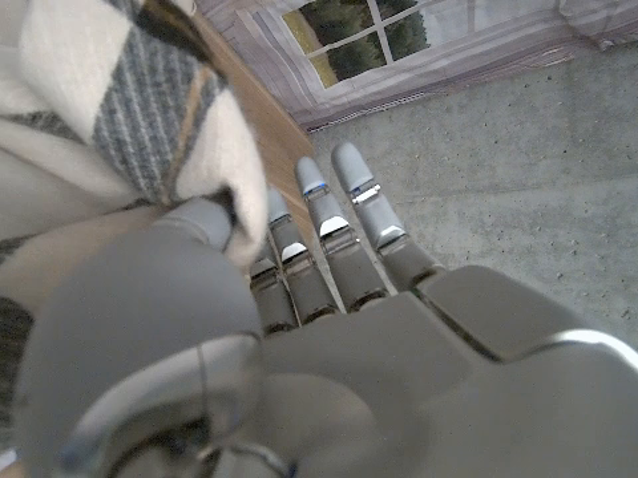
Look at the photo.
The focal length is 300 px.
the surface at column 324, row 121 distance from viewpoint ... 27.7 in.
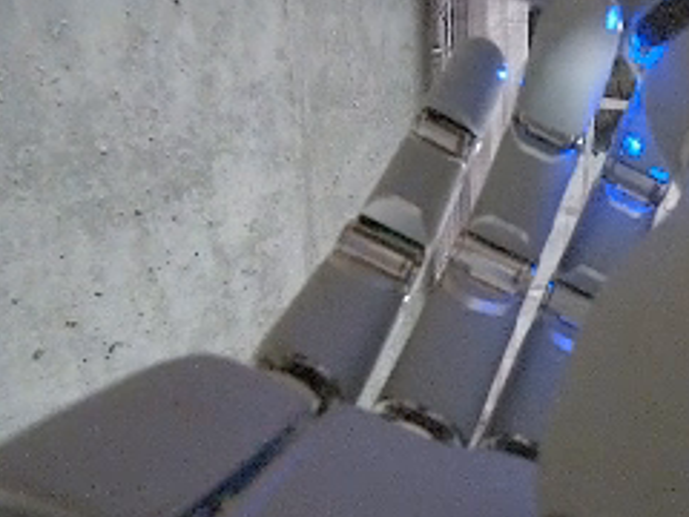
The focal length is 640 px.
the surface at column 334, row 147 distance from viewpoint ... 31.1 in.
